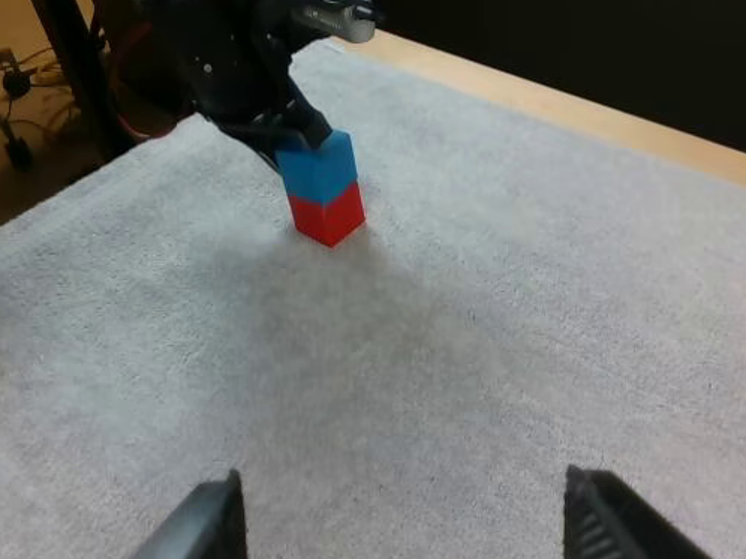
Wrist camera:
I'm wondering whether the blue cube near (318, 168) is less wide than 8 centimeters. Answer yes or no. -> yes
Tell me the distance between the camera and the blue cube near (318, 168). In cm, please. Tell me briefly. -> 62.9 centimeters.
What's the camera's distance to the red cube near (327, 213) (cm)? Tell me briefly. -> Roughly 65.7 centimeters.
